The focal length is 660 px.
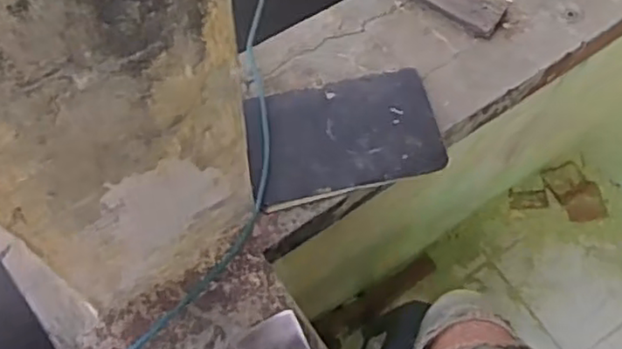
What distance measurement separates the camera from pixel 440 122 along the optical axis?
773 millimetres

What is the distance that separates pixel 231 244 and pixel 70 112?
340 millimetres

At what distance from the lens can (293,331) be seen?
26.29 inches

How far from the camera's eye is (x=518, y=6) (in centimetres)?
85.4

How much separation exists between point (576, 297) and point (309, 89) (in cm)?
119.7

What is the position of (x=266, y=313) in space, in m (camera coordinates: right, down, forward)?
(-0.045, 0.143, 0.680)

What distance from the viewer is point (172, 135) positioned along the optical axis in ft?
1.591

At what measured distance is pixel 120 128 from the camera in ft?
1.430

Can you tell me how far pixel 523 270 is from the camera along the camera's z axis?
167.3cm

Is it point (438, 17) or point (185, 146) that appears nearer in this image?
point (185, 146)

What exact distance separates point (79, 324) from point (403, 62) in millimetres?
473

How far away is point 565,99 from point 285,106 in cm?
112.8

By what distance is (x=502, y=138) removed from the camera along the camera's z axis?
1.314 m

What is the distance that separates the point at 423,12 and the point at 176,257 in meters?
0.433

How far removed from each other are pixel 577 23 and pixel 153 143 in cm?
60.8

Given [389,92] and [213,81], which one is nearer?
[213,81]

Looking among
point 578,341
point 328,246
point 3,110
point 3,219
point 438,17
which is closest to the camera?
point 3,110

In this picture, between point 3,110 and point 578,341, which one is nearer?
point 3,110

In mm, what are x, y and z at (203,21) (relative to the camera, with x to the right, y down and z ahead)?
(-65, -93, 401)

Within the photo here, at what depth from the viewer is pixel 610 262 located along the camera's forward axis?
1.695 metres

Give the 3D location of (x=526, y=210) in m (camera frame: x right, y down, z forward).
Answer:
(0.558, 0.094, 1.713)

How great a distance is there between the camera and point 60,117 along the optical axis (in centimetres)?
38.5

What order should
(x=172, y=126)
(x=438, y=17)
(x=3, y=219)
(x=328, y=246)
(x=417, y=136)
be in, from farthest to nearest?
1. (x=328, y=246)
2. (x=438, y=17)
3. (x=417, y=136)
4. (x=172, y=126)
5. (x=3, y=219)
